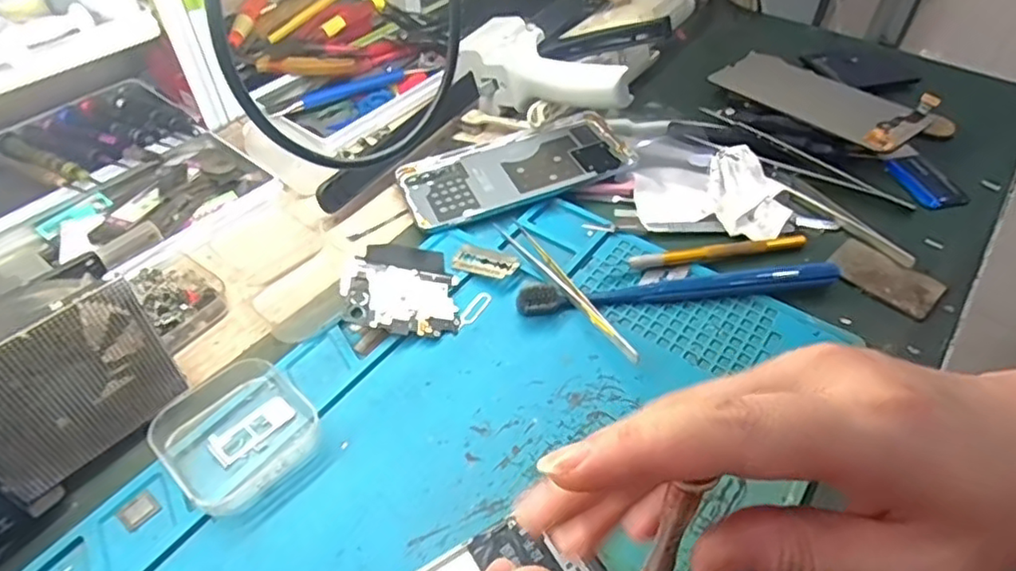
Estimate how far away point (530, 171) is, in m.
0.430
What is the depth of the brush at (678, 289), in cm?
35.9
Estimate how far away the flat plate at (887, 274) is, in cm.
37.8
